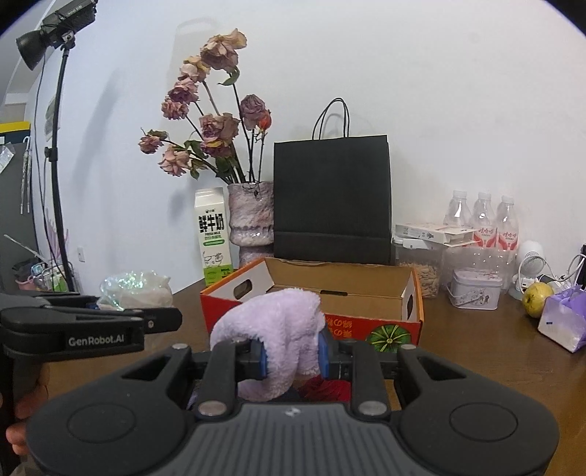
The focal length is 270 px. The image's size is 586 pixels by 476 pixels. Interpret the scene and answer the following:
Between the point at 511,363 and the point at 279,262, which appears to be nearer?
the point at 511,363

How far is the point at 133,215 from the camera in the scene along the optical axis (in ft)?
3.118

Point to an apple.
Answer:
[536,298]

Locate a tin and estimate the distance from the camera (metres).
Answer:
(474,293), 0.442 metres

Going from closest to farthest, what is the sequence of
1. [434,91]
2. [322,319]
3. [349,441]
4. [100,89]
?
1. [349,441]
2. [322,319]
3. [434,91]
4. [100,89]

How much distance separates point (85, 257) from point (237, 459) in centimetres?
167.5

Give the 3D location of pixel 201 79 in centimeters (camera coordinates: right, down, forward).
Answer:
(-21.0, -41.7, 48.4)

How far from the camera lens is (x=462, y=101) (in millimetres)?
453

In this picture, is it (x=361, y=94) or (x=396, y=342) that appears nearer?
(x=396, y=342)

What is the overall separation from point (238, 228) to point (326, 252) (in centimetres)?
21.3

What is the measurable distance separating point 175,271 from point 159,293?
81.3 cm

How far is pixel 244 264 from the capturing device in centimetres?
66.1

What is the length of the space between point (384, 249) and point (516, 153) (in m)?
0.418

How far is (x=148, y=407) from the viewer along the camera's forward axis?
51 millimetres

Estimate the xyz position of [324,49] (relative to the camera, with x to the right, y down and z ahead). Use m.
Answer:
(0.078, -0.548, 0.531)

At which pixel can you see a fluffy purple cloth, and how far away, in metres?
(278, 325), 0.112 metres

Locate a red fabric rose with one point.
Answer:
(325,390)

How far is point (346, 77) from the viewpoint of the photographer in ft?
1.771

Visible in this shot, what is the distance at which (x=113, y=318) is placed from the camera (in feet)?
0.407

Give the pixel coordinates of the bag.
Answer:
[135,289]

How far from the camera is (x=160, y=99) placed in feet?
2.485

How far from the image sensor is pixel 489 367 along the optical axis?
28.6 centimetres

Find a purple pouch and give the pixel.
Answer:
(564, 322)
